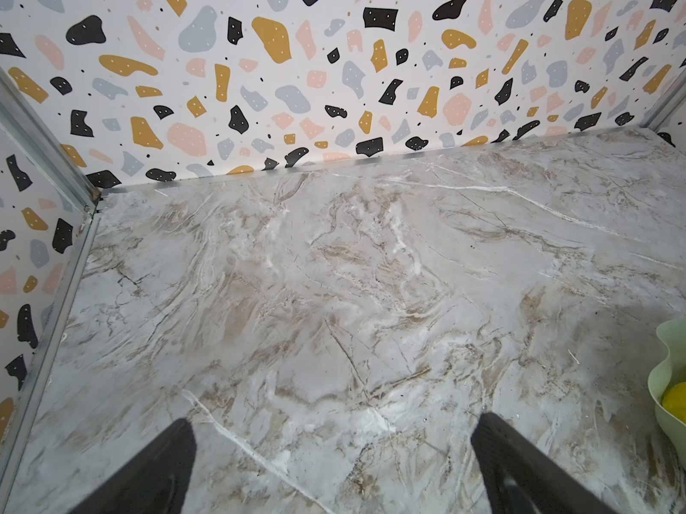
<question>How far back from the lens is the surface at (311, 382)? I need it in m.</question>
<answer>It's roughly 0.324 metres from the lens.</answer>
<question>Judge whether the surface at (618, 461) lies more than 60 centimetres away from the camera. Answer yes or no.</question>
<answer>No</answer>
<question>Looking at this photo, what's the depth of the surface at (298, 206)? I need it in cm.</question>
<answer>Roughly 48.7 centimetres from the viewpoint.</answer>
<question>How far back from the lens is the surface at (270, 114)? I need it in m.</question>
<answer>That's 0.495 metres.</answer>
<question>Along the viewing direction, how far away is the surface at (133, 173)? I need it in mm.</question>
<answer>Close to 511 millimetres.</answer>
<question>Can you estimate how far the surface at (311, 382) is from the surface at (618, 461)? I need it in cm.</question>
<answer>32.5 centimetres</answer>
